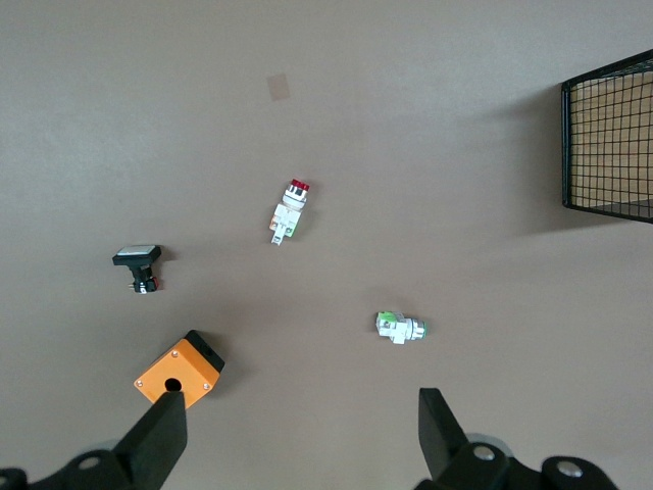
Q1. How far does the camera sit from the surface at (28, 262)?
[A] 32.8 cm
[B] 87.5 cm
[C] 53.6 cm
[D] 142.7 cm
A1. [C]

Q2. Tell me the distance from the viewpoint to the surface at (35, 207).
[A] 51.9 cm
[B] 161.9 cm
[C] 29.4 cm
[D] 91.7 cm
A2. [A]

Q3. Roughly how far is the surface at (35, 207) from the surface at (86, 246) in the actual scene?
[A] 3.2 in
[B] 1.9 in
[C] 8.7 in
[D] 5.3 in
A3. [A]

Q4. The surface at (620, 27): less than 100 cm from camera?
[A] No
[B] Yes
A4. [B]

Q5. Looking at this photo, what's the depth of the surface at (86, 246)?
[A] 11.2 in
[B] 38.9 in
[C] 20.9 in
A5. [C]

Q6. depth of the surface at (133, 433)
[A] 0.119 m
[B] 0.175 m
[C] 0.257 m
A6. [A]

